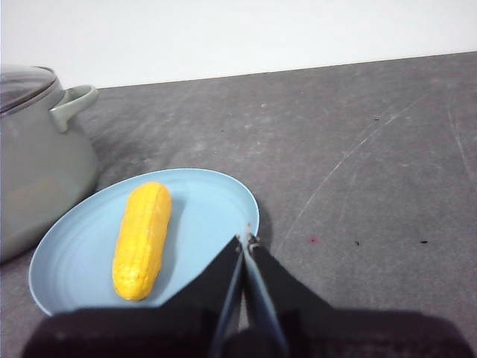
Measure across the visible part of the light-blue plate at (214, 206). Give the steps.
Actual span ≈ 20.0 cm
Edge pixels: (43, 310), (226, 175)
Span in pixels = √((226 − 43)² + (310 − 175)²) = 227 px
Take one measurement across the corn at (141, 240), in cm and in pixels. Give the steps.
Actual span ≈ 3.8 cm
Edge pixels: (118, 236), (163, 244)
Span in pixels = √((163 − 118)² + (244 − 236)²) = 46 px
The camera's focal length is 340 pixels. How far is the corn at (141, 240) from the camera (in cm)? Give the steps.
Depth = focal length × actual span / span in pixels = 340 × 3.8 / 46 = 28.1 cm
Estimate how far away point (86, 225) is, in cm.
34.2
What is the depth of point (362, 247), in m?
0.285
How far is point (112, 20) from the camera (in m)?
0.726
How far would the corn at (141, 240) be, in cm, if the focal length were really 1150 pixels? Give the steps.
Depth = focal length × actual span / span in pixels = 1150 × 3.8 / 46 = 95.0 cm
